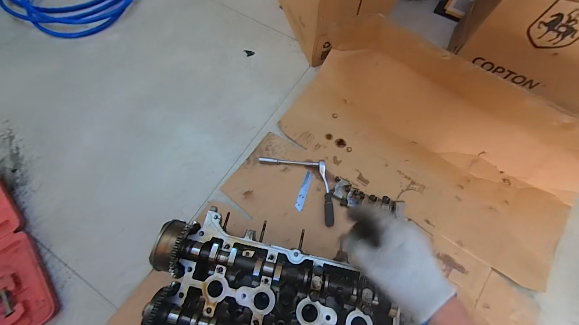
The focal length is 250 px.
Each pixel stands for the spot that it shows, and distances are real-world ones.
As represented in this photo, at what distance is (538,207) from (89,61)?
1.173m

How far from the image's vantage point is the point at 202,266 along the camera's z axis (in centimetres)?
41.4

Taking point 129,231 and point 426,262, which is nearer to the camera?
point 426,262

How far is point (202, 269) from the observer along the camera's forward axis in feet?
1.359

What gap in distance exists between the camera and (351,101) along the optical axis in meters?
0.683

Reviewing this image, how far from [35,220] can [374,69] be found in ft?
2.782

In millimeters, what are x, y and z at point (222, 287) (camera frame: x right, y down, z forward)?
(-106, 199, 400)

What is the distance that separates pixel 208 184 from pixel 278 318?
12.54 inches

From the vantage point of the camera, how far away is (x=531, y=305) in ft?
1.629

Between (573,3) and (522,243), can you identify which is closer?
(573,3)

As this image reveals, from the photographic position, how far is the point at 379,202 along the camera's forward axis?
22.03 inches

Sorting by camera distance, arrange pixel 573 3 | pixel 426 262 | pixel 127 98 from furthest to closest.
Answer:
pixel 127 98
pixel 573 3
pixel 426 262

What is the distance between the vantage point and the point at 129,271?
520mm

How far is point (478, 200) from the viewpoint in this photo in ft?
1.914

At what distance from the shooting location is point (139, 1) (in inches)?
33.29

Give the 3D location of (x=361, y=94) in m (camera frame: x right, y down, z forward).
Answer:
(0.190, -0.180, 0.670)

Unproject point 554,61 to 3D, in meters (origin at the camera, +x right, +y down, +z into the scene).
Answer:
(0.577, -0.220, 0.552)

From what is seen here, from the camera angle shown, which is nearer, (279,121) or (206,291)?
(206,291)

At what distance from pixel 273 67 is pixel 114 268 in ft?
2.050

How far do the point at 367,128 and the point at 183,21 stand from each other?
2.323ft

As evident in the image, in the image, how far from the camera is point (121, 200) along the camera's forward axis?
0.577 m

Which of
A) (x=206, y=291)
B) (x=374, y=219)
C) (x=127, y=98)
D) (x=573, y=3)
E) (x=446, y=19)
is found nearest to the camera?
(x=374, y=219)

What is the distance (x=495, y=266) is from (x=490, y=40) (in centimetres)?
50.5
